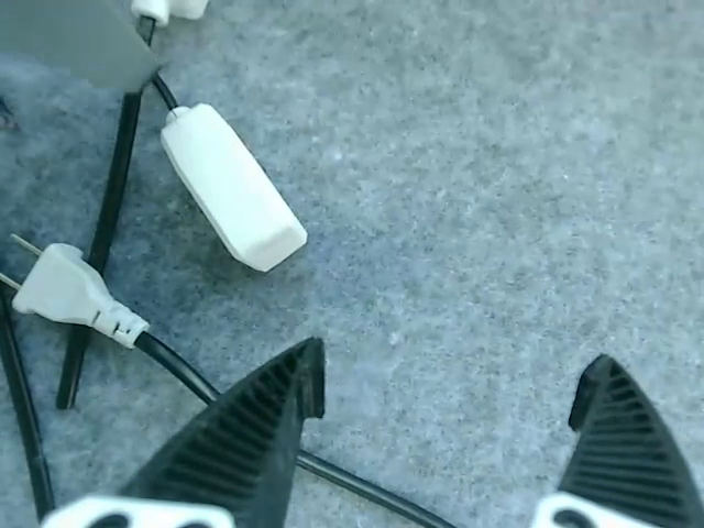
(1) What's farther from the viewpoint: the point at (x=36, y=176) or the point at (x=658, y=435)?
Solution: The point at (x=36, y=176).
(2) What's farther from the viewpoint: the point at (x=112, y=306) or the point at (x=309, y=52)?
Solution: The point at (x=309, y=52).
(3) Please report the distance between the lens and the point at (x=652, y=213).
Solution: 18.2 cm.
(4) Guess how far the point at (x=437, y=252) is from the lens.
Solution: 17.5 cm.
